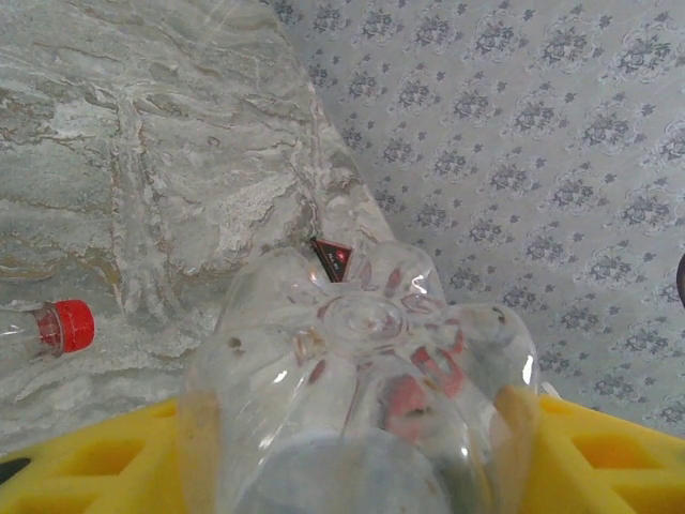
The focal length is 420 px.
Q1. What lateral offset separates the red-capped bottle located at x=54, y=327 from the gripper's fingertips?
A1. 6.6 inches left

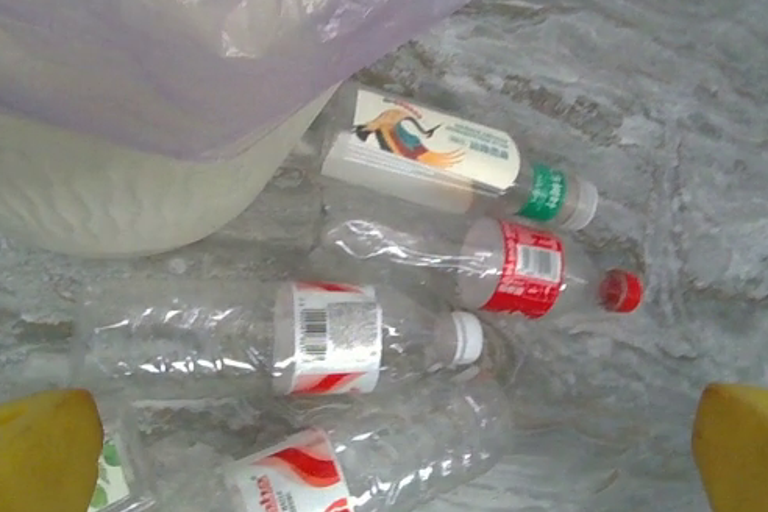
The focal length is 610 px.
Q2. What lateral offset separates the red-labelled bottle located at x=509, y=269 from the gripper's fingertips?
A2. 2.9 inches right

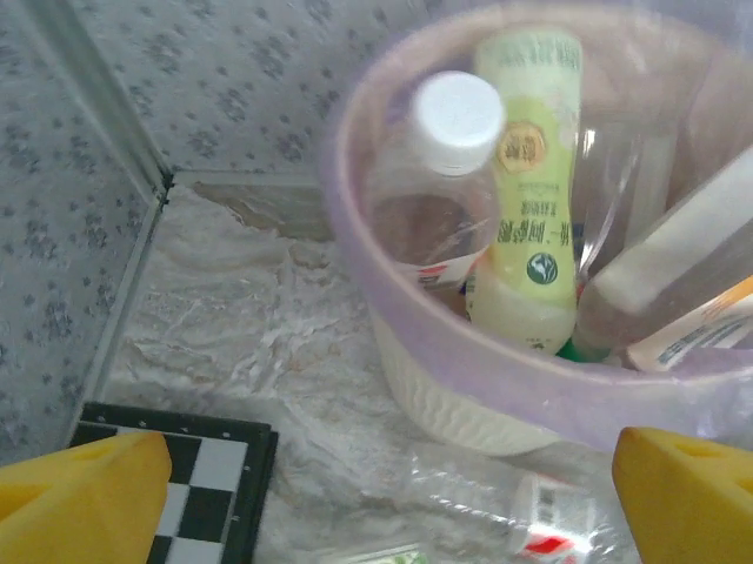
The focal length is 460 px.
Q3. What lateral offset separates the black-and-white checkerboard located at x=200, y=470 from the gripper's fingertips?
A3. 6.4 inches left

